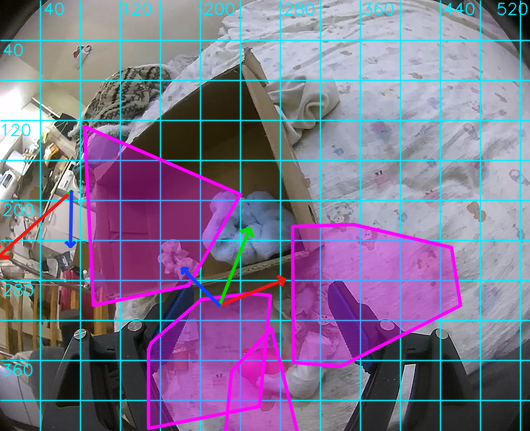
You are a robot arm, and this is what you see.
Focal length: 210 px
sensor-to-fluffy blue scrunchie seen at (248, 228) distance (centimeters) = 20.0
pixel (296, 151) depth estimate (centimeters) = 27.4
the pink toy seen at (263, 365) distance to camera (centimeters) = 14.4
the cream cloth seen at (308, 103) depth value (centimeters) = 24.0
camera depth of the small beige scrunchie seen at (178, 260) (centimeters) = 26.2
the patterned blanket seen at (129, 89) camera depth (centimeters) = 65.2
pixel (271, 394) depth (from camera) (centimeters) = 14.5
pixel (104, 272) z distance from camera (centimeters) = 22.5
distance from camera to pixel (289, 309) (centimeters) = 17.4
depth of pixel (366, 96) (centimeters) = 24.2
